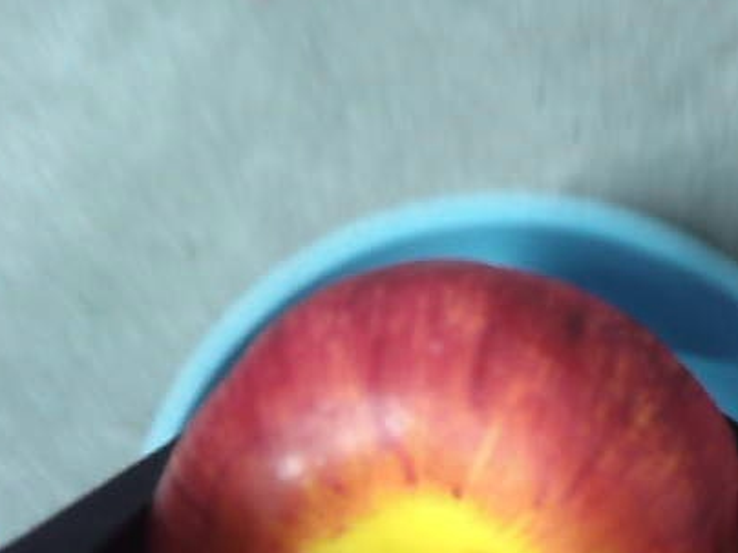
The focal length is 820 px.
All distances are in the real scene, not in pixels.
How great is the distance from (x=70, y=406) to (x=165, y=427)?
0.028m

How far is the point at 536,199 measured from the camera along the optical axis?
185 millimetres

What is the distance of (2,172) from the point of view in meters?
0.229

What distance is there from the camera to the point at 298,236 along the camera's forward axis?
202 mm

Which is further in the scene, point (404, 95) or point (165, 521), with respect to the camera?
point (404, 95)

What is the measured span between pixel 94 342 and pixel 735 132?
161 mm

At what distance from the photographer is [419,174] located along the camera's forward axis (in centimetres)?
19.5

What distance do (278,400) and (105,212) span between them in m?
0.153

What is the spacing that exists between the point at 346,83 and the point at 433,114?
0.024m

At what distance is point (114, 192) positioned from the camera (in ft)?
0.717

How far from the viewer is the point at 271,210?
0.673ft

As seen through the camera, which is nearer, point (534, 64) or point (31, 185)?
point (534, 64)

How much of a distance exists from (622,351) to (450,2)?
5.58 inches

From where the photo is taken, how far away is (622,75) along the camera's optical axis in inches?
7.24

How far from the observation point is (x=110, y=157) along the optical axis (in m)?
0.220

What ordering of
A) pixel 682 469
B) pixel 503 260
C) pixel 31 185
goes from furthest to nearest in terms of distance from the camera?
pixel 31 185 > pixel 503 260 > pixel 682 469

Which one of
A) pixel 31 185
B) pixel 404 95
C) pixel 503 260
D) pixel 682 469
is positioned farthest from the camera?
pixel 31 185

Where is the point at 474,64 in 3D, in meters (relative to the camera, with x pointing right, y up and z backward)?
(0.025, 0.051, -0.195)

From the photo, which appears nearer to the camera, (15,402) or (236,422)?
(236,422)

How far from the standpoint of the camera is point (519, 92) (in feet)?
0.625

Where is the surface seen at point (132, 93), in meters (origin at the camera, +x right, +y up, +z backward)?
(-0.061, 0.048, -0.221)

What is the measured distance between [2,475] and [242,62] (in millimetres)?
118

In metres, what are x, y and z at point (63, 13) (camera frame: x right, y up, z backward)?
(-0.082, 0.071, -0.231)
